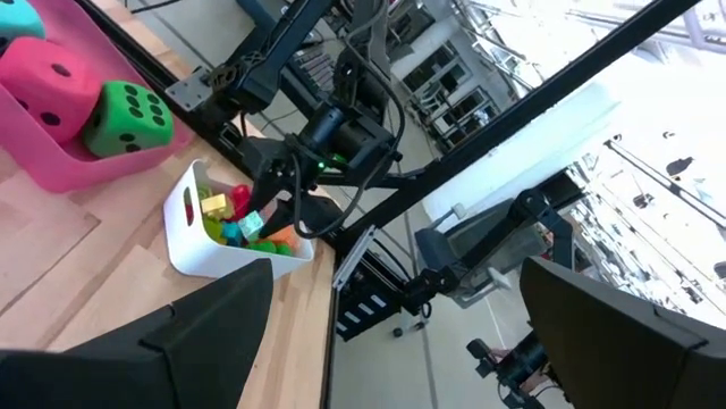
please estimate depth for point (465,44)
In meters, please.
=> 4.56
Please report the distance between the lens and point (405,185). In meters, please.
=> 0.73
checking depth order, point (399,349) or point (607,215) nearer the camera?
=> point (399,349)
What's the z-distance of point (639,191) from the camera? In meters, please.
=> 4.10
